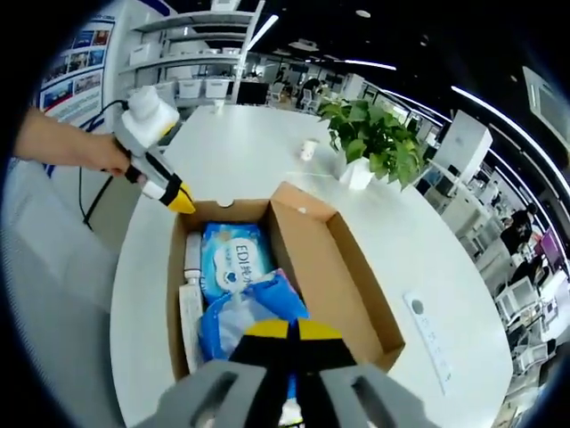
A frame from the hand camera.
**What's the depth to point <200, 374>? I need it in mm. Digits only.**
48

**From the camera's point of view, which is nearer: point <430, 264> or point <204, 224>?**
point <204, 224>

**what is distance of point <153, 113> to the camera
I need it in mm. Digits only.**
145

